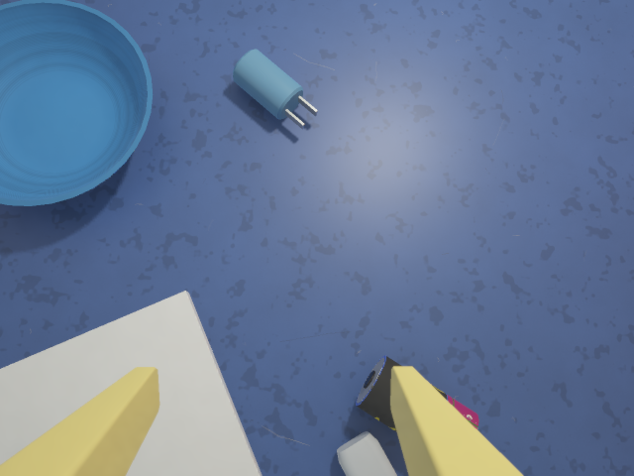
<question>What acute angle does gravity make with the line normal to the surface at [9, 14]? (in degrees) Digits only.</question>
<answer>67</answer>
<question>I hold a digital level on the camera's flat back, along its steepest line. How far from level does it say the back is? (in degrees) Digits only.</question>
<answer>14</answer>
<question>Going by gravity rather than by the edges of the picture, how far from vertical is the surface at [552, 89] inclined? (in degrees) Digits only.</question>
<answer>90</answer>
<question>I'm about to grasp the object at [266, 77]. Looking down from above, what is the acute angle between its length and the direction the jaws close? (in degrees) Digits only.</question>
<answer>41</answer>
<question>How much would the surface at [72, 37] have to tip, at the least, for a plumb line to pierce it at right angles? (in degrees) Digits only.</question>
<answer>48</answer>
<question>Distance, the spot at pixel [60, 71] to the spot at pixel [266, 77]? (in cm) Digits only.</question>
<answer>13.7</answer>
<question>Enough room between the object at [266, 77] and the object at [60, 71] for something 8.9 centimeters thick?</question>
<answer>no</answer>
